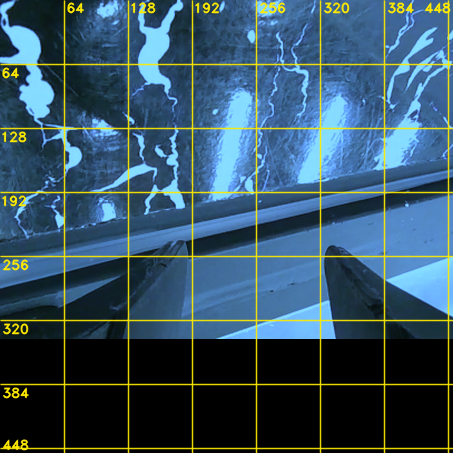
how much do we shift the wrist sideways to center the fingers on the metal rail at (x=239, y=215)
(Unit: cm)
1.0 centimeters to the left.
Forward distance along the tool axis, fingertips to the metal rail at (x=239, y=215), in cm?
5.4 centimeters.
